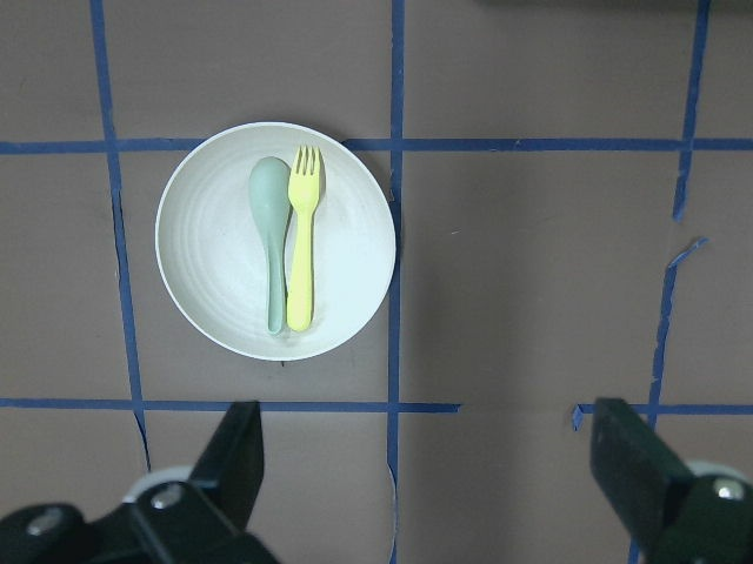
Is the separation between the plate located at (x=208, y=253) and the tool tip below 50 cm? Yes.
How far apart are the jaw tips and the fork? 32.3 cm.
